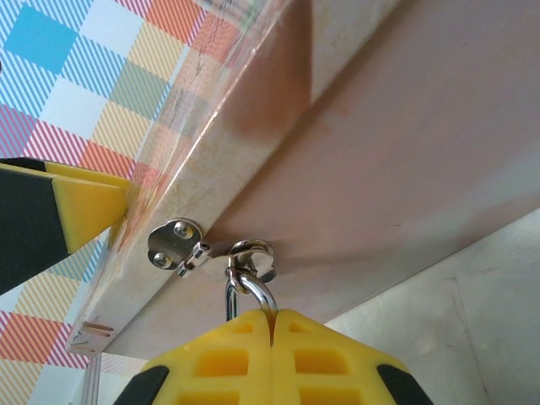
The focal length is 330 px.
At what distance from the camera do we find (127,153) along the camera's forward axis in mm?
661

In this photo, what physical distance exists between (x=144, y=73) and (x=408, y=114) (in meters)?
0.70

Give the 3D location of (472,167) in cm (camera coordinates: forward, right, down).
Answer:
(7.6, 4.7, -0.8)

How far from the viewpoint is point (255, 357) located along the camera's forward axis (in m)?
0.07

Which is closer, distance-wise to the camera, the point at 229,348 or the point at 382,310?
the point at 229,348

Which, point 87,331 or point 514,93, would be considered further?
point 87,331

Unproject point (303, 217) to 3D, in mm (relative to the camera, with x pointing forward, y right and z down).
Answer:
(86, 10, 3)

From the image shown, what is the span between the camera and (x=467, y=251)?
0.325 feet

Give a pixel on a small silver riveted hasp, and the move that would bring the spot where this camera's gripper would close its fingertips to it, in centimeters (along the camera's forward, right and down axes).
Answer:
(175, 242), offset (-1.0, -2.4, -2.5)

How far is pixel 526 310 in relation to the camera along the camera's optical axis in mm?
81

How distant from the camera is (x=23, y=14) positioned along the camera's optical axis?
56.9 centimetres

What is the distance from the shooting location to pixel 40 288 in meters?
0.62

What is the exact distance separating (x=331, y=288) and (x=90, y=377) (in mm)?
622

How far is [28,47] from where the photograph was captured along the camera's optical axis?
57.6 centimetres

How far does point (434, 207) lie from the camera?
86 mm

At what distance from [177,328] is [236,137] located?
102 millimetres

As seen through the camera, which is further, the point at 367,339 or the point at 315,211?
the point at 367,339

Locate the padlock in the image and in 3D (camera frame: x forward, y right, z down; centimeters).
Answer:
[263,297], at (9.0, -0.1, 2.5)
